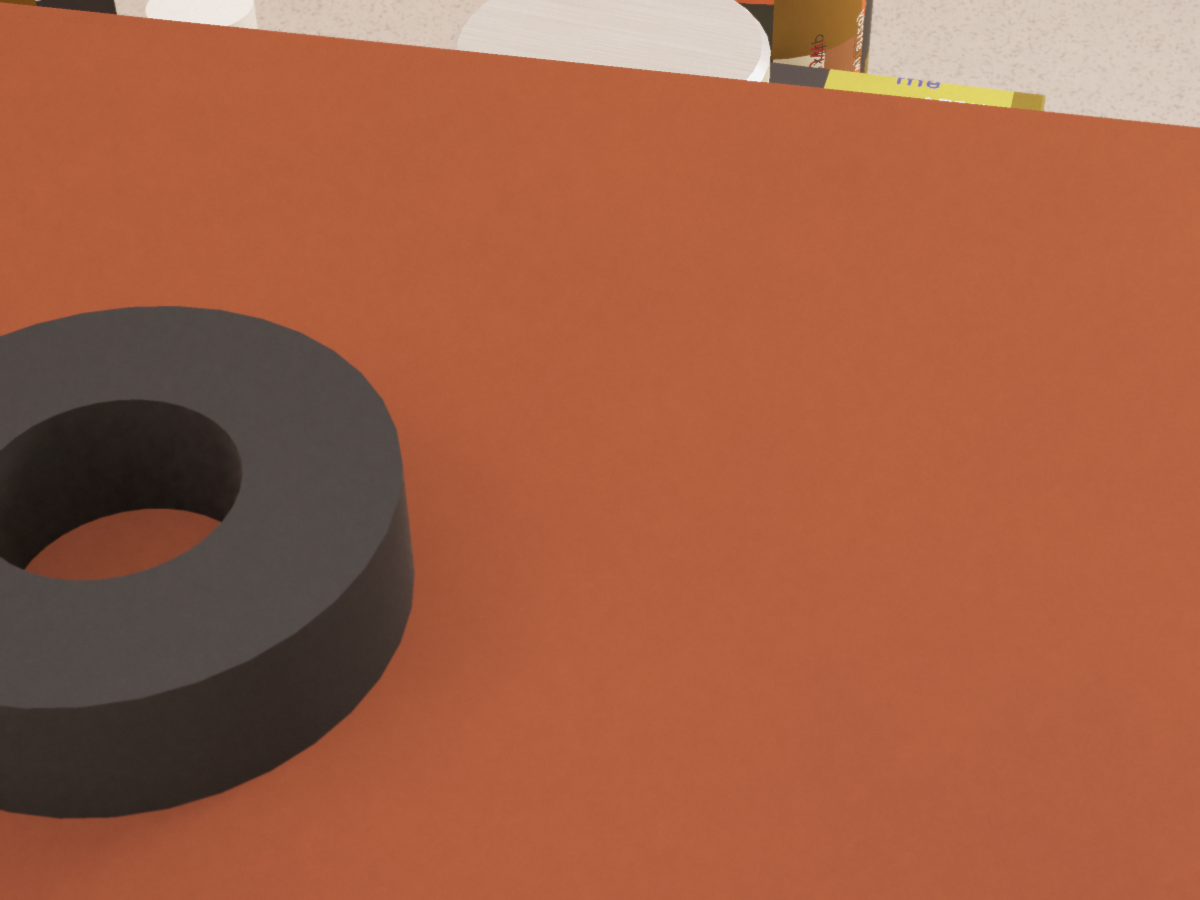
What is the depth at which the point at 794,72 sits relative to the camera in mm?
602

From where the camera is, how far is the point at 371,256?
1.016 ft

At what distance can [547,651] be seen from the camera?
0.248 meters

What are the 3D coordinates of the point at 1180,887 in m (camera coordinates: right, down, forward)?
(0.063, 0.048, 0.221)

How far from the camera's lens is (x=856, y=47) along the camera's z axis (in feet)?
2.052

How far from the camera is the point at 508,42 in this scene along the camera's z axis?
1.581ft

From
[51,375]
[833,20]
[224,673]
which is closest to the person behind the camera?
[224,673]

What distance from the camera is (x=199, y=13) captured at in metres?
0.565

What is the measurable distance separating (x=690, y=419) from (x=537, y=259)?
0.044m

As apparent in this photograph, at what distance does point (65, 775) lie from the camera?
0.739ft

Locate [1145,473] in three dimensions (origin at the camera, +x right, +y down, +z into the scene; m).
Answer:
(0.073, 0.003, 0.270)

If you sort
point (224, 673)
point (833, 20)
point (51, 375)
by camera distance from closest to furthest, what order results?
point (224, 673), point (51, 375), point (833, 20)

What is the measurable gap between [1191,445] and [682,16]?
24.7 centimetres

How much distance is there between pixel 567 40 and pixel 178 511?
243 millimetres

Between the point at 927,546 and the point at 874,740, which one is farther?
the point at 927,546

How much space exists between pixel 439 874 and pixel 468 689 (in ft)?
0.089

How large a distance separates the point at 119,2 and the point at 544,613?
77.04 inches

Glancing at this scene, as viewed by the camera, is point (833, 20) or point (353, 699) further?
point (833, 20)

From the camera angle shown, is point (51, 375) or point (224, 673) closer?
point (224, 673)

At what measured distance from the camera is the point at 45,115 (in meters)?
0.341

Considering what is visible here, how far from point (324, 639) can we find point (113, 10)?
0.394 meters

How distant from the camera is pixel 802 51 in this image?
0.612m

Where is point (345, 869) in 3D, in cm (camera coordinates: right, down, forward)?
(-2.8, 4.6, 22.4)
